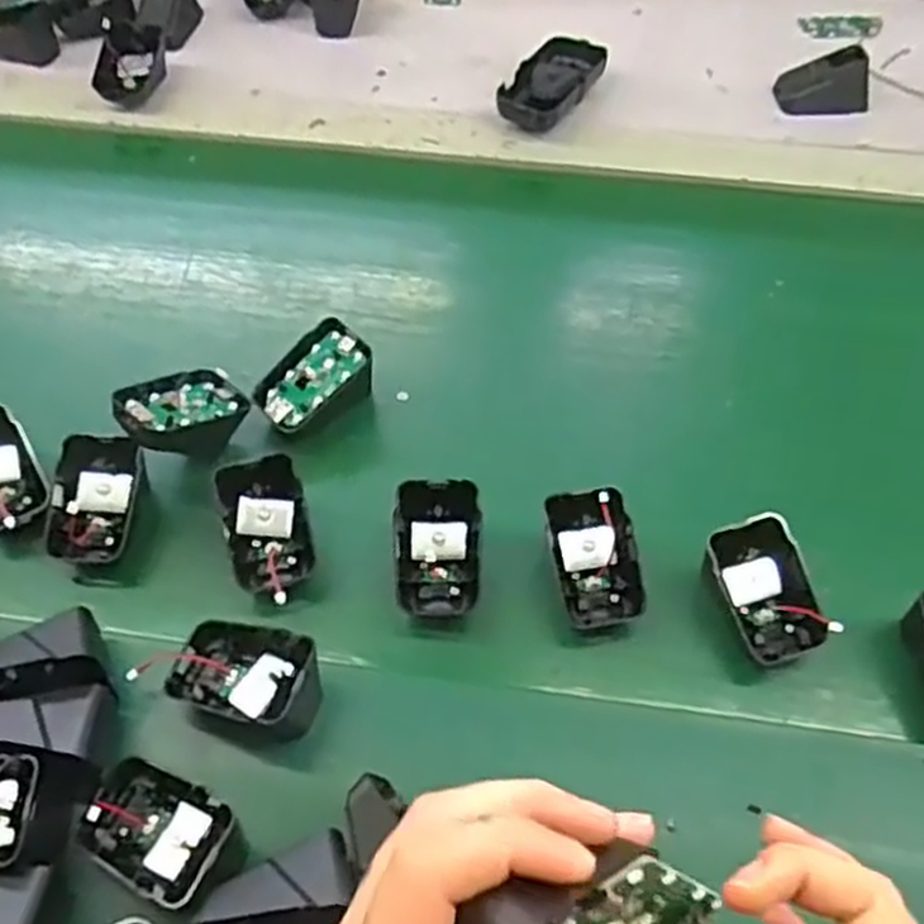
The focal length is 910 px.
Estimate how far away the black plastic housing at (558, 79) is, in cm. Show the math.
Edge pixels: (591, 43), (512, 122)
Physical size ≈ 8.7 cm
Apparent size = √((591 − 512)² + (122 − 43)²) = 112 px
Depth = focal length × physical size / apparent size = 910 × 8.7 / 112 = 70.7 cm
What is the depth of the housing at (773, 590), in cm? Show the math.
Edge pixels: (729, 525), (801, 656)
Physical size ≈ 7.5 cm
Apparent size = √((801 − 729)² + (656 − 525)²) = 149 px
Depth = focal length × physical size / apparent size = 910 × 7.5 / 149 = 45.8 cm
